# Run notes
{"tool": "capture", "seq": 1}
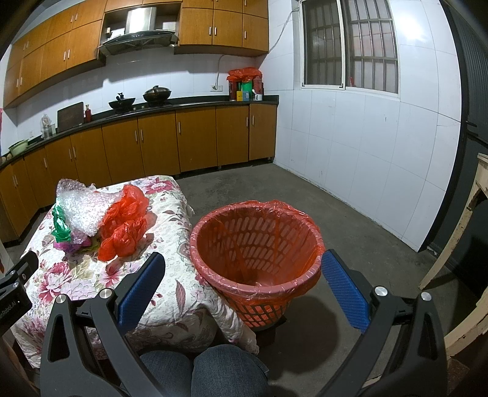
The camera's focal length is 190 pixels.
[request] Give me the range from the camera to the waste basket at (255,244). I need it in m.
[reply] 0.548 metres
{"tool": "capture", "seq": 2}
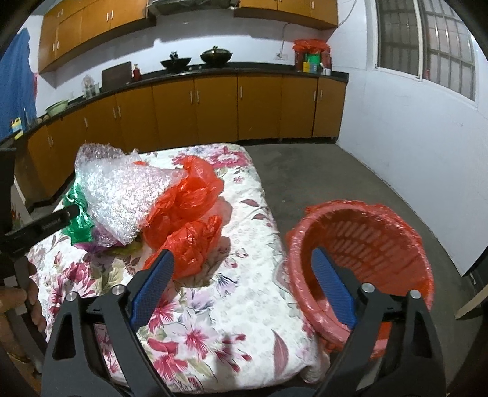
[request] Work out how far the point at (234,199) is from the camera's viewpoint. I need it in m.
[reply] 0.350 metres
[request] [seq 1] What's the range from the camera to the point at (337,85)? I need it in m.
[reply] 1.419 metres
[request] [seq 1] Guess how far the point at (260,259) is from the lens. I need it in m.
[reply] 0.566 metres
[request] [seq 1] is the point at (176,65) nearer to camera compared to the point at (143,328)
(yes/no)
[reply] no
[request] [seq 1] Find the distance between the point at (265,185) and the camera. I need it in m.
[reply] 1.806 metres
